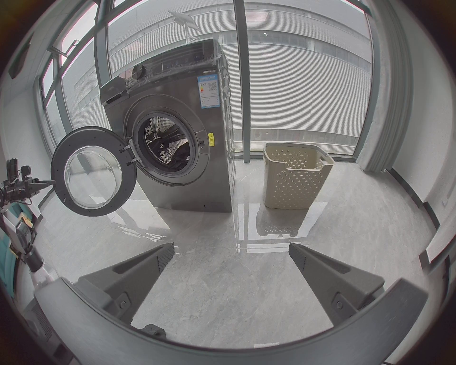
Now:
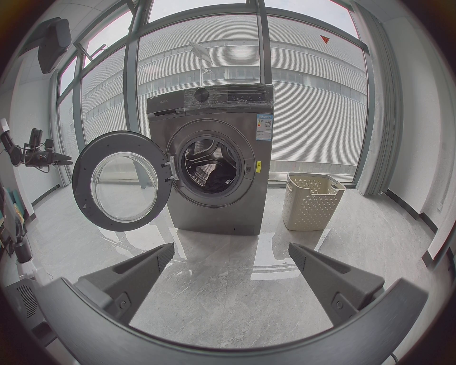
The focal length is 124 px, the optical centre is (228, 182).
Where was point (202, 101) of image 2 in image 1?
[139, 78]
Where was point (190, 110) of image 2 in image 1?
[132, 90]
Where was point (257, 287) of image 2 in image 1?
[220, 267]
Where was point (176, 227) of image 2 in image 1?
[154, 206]
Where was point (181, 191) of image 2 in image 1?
[147, 171]
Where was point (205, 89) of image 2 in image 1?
[140, 65]
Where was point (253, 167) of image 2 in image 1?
[206, 141]
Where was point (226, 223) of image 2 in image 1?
[195, 200]
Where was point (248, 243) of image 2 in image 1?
[220, 221]
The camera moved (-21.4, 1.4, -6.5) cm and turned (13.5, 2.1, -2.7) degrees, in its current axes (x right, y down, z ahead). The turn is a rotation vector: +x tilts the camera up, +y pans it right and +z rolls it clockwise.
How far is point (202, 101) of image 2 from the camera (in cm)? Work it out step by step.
In image 1: (139, 78)
Lens distortion: too large to triangulate
Estimated depth ≈ 44.3 cm
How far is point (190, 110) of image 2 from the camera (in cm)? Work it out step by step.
In image 1: (132, 90)
Lens distortion: too large to triangulate
Estimated depth ≈ 46.6 cm
